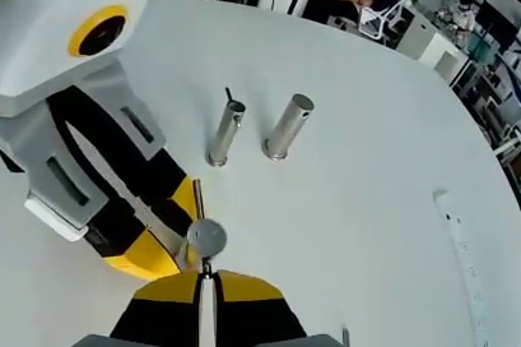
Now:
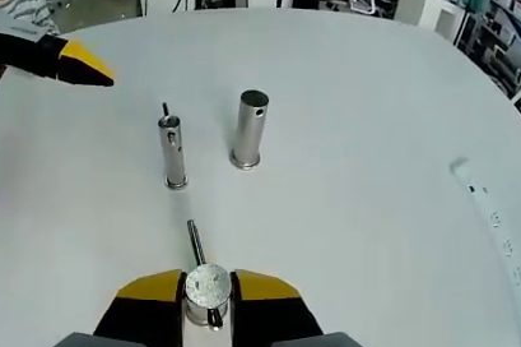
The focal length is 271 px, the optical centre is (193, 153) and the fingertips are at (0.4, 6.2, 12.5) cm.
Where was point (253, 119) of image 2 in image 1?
[297, 119]
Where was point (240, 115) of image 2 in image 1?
[285, 112]
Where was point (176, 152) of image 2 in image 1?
[233, 134]
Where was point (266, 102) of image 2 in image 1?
[311, 107]
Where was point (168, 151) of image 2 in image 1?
[226, 131]
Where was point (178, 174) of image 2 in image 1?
[223, 153]
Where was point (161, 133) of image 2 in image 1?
[225, 114]
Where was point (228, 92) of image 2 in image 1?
[260, 87]
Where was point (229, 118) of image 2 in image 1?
[264, 111]
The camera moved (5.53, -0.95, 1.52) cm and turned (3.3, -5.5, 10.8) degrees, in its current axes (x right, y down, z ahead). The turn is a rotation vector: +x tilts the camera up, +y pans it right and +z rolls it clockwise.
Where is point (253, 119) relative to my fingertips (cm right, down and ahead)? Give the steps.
Match in image 1: (297, 119)
Lens distortion: too large to triangulate
Depth ≈ 18.1 cm
Right of the camera = (x - centre x) × depth / focal length = (253 - 193) × 18.1 / 271 = 4.0 cm
Down from the camera = (y - centre y) × depth / focal length = (119 - 153) × 18.1 / 271 = -2.3 cm
From the fingertips = (right, down, depth) - fingertips = (4.0, -2.3, 18.1) - (0.4, 6.2, 12.5) = (3.6, -8.5, 5.6) cm
Between the fingers? no
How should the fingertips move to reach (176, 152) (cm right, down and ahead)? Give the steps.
Match in image 1: (233, 134)
Lens distortion: small
With the camera's turn undone = (233, 134) rotated by (-3.3, 5.5, -10.8) degrees = (257, 140)
Shift in x = 257 - 176 = 81 px
Pixels from centre = 257 - 193 = 64 px
Depth = (focal length × move right - pixels from centre × move ahead) / shift = (271 × 5.53 - 64 × 1.52) / 81 = (1498.63 - 97.28) / 81 = 1401.35 / 81 = 17.3 cm
Right of the camera = (x - centre x) × depth / focal length = (176 - 193) × 17.3 / 271 = -1.1 cm
Down from the camera = (y - centre y) × depth / focal length = (152 - 153) × 17.3 / 271 = -0.1 cm
From the fingertips = (right, down, depth) - fingertips = (-1.1, -0.1, 17.3) - (0.4, 6.2, 12.5) = (-1.5, -6.3, 4.8) cm
Between the fingers? no
